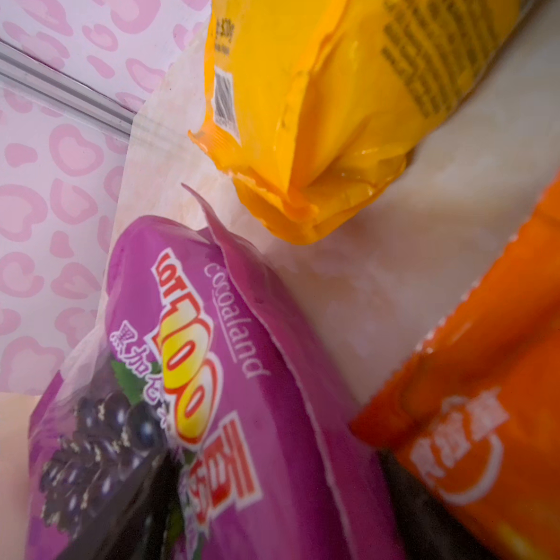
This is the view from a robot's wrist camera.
If the camera image were flipped horizontally, on which side of the yellow packet located at <334, 79> would the purple packet located at <224, 375> appear, right or left?

Right

Rotate the picture 270 degrees clockwise. Does the yellow packet located at <334, 79> end up above or below the purple packet located at <224, 375>?

Above

